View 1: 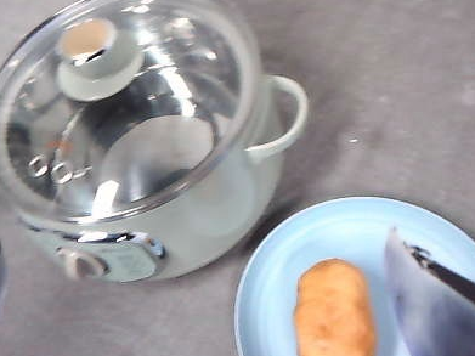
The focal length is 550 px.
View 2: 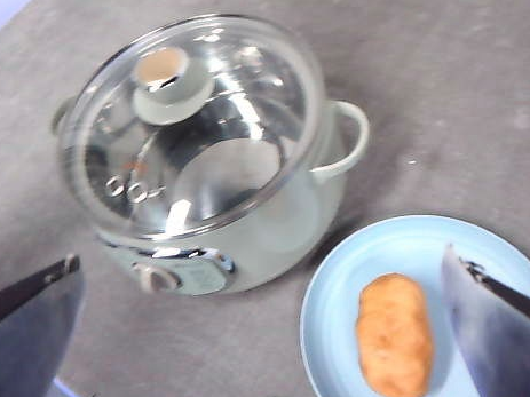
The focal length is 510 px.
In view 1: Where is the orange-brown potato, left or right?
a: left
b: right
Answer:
b: right
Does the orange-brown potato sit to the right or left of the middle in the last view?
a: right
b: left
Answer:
a: right
